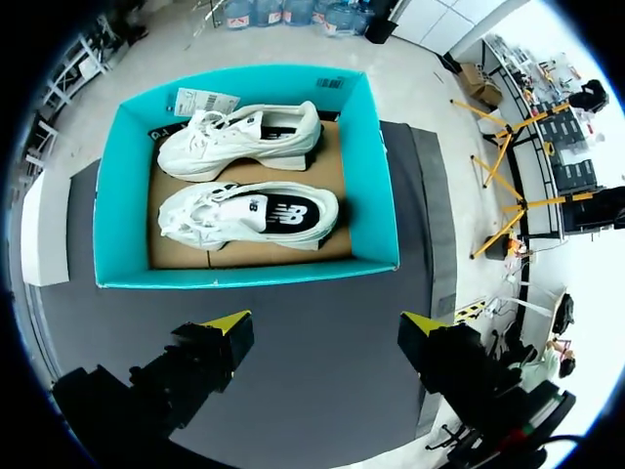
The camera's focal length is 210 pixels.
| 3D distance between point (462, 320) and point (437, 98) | 2060 mm |
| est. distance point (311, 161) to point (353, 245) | 168 mm |
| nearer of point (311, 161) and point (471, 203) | Point (311, 161) |
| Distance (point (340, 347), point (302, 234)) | 246 mm |
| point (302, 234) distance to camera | 258 mm |
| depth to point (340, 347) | 362 mm |
